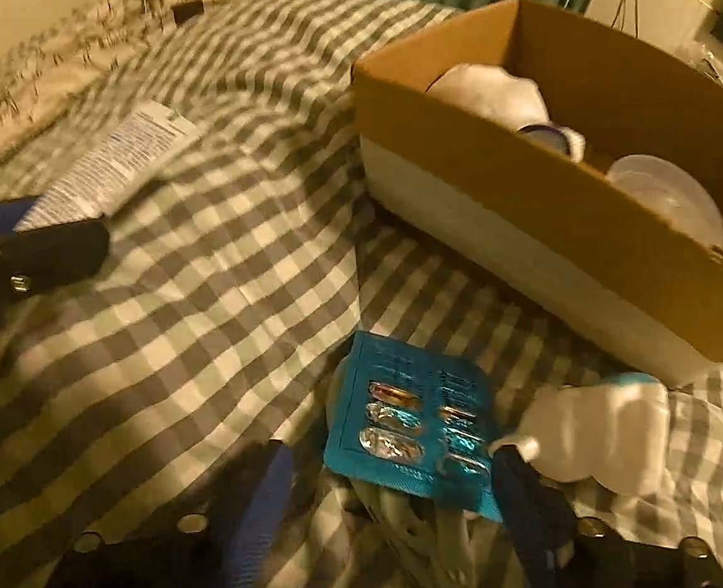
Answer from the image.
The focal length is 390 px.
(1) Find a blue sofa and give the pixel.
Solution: not in the image
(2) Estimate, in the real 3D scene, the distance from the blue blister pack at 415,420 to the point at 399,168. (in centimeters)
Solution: 11.9cm
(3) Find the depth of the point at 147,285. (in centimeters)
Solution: 13.0cm
